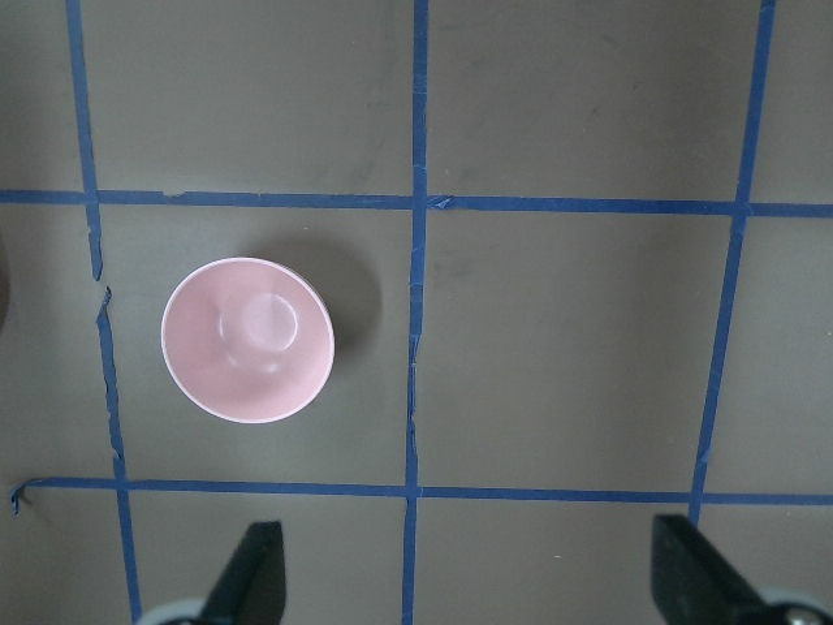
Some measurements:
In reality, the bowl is 4.6in wide.
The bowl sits 18.2in from the camera.
